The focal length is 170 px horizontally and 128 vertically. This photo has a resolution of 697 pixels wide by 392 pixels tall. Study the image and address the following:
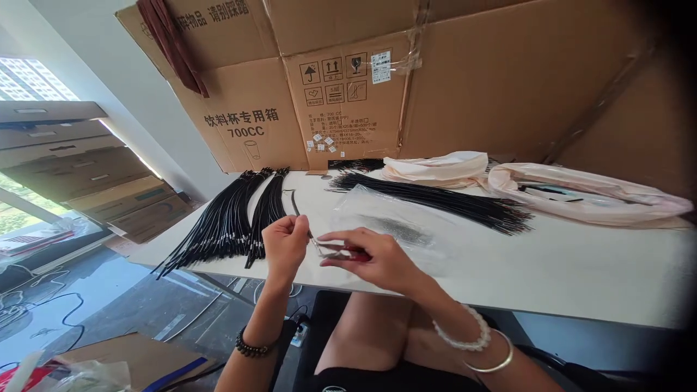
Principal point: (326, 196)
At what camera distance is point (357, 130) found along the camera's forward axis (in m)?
0.634

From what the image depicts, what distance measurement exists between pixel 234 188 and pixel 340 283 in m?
0.570

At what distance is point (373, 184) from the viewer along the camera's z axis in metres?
0.595

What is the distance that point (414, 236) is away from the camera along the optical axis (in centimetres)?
38.4

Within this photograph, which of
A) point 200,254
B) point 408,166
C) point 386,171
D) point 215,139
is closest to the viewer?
point 200,254

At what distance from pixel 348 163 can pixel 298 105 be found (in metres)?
0.361

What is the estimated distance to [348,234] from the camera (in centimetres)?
19.0

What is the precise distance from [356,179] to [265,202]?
0.339 metres

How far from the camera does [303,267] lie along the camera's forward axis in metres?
0.342

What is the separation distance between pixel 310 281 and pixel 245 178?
61.3cm

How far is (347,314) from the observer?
402mm

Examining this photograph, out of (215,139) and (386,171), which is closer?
(386,171)

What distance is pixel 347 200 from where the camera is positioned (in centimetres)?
41.0

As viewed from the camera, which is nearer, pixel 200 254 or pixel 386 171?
pixel 200 254

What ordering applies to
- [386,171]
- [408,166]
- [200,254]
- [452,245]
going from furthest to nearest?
[386,171], [408,166], [200,254], [452,245]

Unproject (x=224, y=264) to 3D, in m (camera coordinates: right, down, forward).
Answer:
(-0.230, 0.204, 0.389)

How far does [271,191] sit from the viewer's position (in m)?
0.617

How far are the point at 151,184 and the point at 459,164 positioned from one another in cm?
220.1

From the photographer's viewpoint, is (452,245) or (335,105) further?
(335,105)

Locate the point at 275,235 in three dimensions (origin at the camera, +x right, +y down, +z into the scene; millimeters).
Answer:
(-65, 66, 219)

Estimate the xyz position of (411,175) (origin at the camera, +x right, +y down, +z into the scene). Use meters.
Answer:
(0.269, -0.086, 0.553)

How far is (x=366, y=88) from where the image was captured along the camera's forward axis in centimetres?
53.4

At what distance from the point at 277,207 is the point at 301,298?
0.810 meters
